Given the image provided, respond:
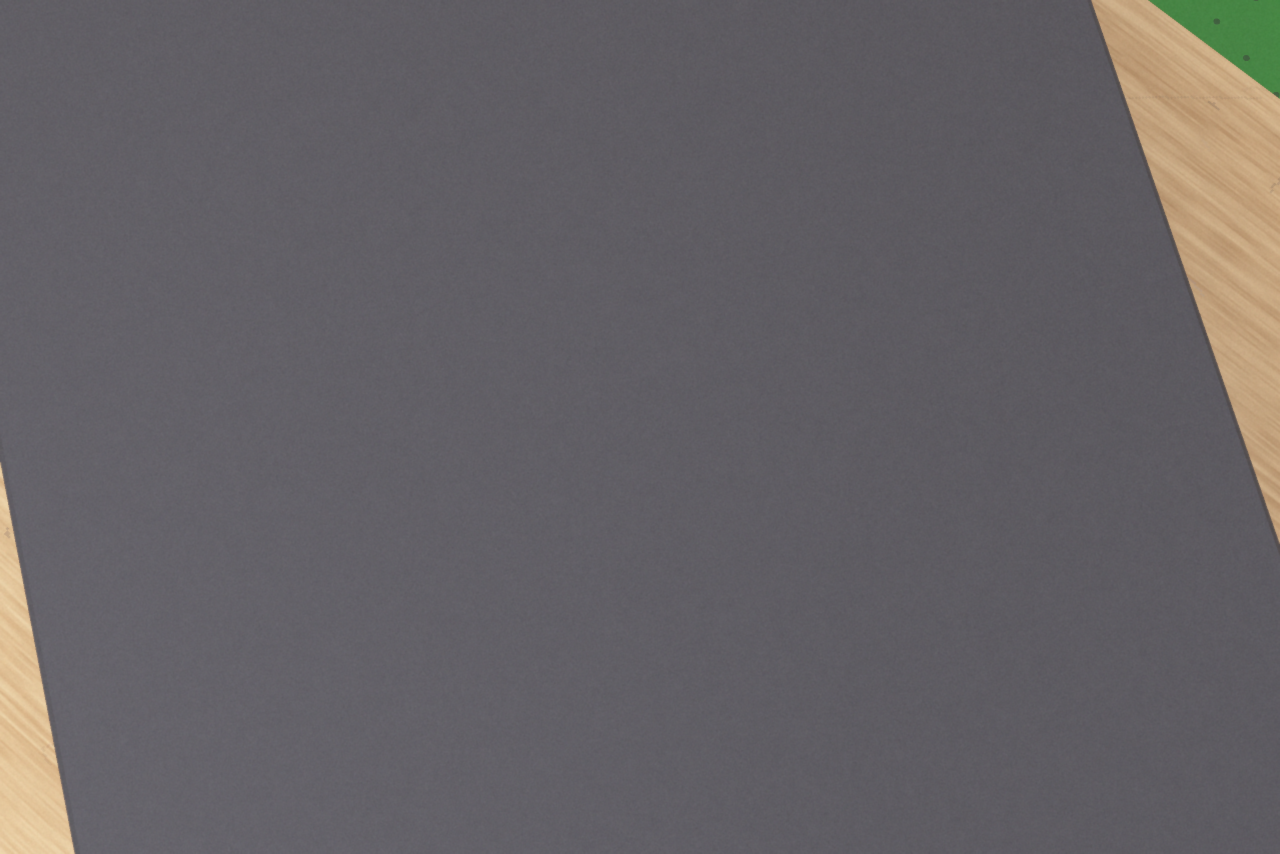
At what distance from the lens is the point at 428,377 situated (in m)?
0.409

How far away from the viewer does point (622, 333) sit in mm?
412

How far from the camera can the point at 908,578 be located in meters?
0.400

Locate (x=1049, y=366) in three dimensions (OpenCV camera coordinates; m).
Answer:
(0.055, -0.008, 0.411)

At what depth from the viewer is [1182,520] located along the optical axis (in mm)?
403

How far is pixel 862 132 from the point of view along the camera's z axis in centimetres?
42.3

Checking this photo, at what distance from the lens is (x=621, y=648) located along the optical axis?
1.299 ft

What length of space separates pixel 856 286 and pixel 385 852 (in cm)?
9.9

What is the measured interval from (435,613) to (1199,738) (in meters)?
0.099

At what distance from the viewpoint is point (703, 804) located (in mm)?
389

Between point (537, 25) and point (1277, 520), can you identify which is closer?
point (537, 25)

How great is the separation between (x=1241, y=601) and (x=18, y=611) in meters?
0.185

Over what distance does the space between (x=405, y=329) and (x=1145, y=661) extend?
10.7 cm

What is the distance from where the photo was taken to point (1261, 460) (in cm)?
47.7

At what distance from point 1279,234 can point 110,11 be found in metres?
0.188

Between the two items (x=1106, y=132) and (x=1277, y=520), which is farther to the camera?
(x=1277, y=520)

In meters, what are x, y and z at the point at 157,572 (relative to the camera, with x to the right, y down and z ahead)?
(-0.063, 0.019, 0.399)

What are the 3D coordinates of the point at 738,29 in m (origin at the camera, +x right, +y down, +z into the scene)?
(0.014, -0.055, 0.429)

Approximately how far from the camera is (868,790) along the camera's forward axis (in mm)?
389

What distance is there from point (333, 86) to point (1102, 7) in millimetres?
145
